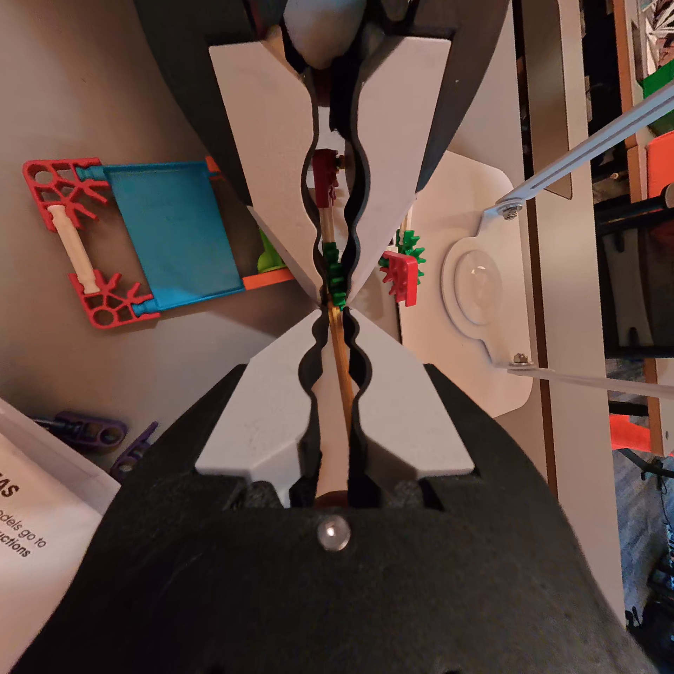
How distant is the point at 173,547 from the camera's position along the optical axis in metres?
0.047

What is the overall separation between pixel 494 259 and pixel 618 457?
362.4 cm

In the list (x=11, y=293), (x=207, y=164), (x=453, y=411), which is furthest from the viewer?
(x=207, y=164)

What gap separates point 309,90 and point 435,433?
100 millimetres

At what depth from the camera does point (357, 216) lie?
10.9 centimetres

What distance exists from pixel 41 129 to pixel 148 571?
0.534 ft

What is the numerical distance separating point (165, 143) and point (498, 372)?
286 mm

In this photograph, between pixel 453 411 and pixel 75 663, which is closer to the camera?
pixel 75 663

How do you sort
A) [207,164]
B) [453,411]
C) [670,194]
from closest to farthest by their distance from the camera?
[453,411] → [207,164] → [670,194]

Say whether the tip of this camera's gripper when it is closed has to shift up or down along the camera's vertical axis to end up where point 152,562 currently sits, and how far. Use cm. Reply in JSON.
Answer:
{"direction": "down", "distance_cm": 5.1}

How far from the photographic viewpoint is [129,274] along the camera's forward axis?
0.409ft

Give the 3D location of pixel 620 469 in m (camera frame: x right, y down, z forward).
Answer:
(2.637, 1.228, 2.628)

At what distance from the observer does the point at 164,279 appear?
12.6cm

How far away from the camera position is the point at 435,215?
222mm

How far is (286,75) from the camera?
0.251ft

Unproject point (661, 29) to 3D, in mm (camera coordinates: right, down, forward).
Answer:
(1473, -1395, 1283)

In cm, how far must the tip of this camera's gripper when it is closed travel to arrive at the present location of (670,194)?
139.3

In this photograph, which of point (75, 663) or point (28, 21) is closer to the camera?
point (75, 663)

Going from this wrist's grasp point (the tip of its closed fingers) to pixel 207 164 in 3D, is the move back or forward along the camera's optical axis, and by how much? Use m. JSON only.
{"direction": "back", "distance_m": 0.021}

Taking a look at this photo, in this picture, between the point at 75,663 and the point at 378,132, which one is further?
the point at 378,132

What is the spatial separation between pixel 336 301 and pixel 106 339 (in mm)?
102

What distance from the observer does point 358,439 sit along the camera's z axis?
7.6 centimetres

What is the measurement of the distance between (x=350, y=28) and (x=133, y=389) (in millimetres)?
154

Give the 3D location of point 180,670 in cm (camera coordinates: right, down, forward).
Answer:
(-2.0, 4.3, 3.6)

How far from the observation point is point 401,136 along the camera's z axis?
0.091 m

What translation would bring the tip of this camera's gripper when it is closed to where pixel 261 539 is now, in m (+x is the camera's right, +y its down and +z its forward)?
(-0.013, 0.049, -0.104)

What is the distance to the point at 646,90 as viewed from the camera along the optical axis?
1158 mm
